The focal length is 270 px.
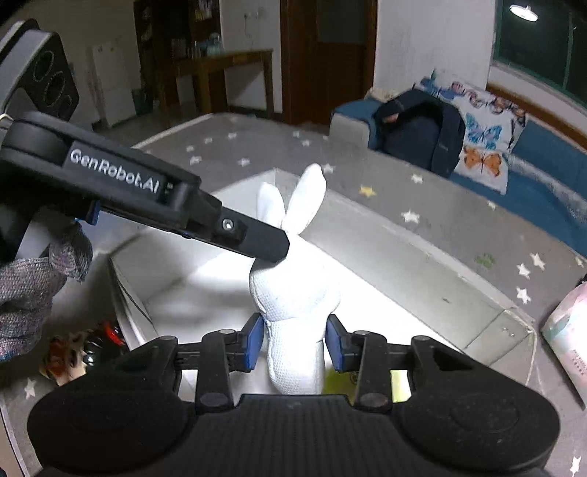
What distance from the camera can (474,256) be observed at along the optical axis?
27.8 centimetres

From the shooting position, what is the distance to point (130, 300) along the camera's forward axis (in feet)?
0.503

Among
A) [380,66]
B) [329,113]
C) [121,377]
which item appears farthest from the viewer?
[329,113]

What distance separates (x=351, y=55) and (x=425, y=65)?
65.5cm

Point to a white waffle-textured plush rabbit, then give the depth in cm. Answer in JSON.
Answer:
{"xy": [294, 294], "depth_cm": 12.6}

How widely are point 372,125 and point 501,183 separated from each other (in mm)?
714

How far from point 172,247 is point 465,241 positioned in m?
0.332

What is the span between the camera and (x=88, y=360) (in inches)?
5.72

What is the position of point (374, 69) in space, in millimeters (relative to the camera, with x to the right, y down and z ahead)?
(563, -1323, 1548)

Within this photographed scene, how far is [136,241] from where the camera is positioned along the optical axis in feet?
0.629

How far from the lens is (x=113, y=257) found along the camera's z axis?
17.5 centimetres

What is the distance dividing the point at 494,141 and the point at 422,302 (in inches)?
53.79

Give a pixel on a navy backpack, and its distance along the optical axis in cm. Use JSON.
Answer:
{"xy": [422, 132], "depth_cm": 99.5}

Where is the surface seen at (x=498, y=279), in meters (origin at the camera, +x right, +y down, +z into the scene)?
(0.237, 0.028, 0.252)

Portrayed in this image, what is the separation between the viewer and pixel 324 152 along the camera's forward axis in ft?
1.505

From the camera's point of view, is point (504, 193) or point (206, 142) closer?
point (206, 142)

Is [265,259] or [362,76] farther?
[362,76]

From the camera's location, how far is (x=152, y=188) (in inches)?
3.07

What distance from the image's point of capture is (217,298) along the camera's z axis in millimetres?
236

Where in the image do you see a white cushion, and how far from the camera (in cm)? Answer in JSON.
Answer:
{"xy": [484, 136], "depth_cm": 103.6}
